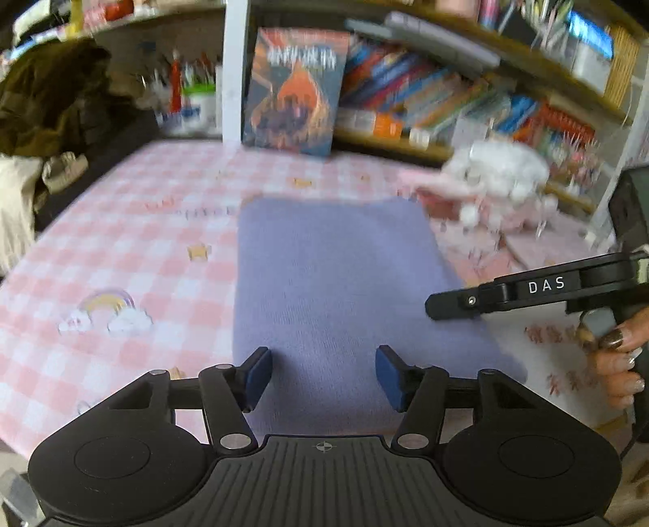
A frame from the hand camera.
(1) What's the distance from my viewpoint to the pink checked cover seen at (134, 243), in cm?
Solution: That's 28.7 centimetres.
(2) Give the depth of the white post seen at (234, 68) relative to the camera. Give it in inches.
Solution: About 16.7 inches.
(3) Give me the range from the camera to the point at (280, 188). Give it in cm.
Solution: I'd estimate 40.4 centimetres.
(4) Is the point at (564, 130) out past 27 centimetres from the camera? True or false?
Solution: true
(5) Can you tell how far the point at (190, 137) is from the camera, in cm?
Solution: It's about 56.0 centimetres away.
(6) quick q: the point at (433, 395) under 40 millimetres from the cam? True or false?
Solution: false
